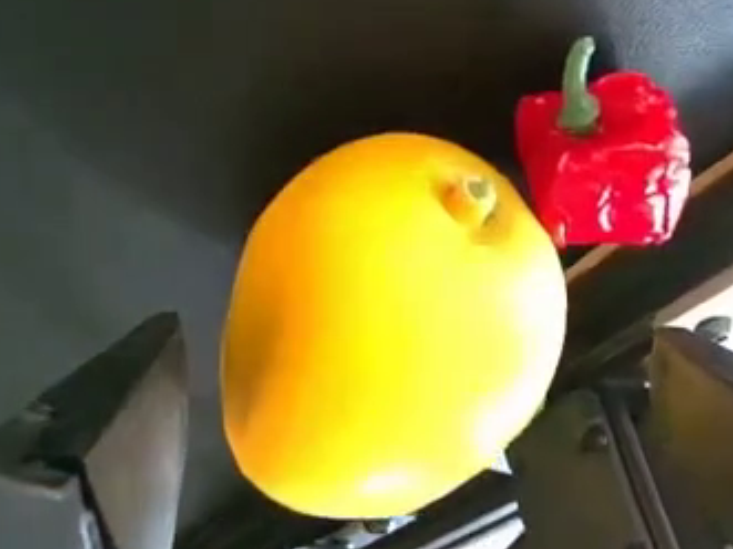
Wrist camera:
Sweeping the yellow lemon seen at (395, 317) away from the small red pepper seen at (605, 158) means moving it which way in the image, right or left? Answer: left
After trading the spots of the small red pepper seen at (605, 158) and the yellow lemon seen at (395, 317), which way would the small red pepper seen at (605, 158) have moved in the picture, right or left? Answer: left
